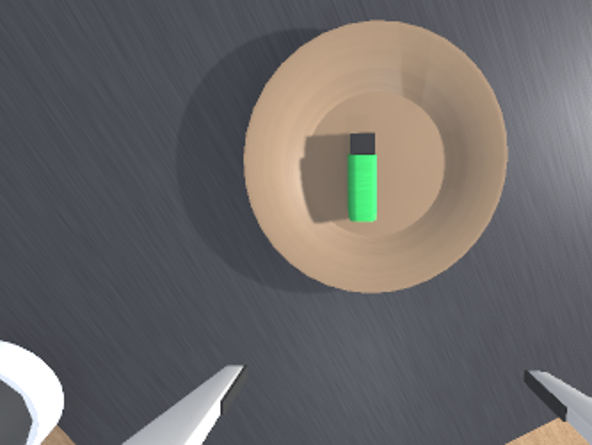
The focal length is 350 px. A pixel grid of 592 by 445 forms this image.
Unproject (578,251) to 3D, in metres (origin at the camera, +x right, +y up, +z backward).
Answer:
(0.221, -0.023, -0.242)

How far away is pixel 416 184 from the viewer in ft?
0.752

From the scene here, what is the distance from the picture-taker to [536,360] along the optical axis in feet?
0.871

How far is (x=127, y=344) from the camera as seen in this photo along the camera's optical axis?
0.267m

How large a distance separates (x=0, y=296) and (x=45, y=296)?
0.084ft

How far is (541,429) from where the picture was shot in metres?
1.090

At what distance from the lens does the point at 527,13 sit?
0.672ft

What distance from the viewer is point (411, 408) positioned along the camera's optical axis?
278mm

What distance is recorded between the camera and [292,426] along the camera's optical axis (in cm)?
28.3

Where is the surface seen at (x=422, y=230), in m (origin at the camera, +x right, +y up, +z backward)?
(0.090, -0.005, -0.234)

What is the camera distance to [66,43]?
221 millimetres

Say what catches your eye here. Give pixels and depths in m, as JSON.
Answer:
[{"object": "plug", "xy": [361, 178], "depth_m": 0.214}, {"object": "plate", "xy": [415, 148], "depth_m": 0.224}]
